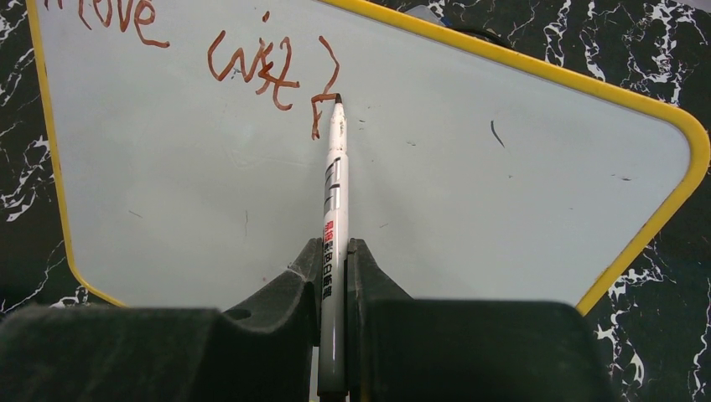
> Between point 78,149 and the white marker at pixel 334,185, which is at greater depth?
point 78,149
> Say the depth of point 449,152. Answer in inches. A rough figure will do.
7
> how far apart point 181,243 and the white marker at pixel 334,185
Answer in inches. A rough figure will do.
6
> Need the farther of point 181,243 and point 641,270 from the camera.
point 641,270
> Is it more than 4.3 inches from the camera to point 112,90? Reply YES or NO.
YES
> Is the separation between point 615,309 and the camera under 30 inches? Reply YES or NO.
YES
> Give me the range from the camera to point 238,220. Answer in inches. A rough figure will do.
9
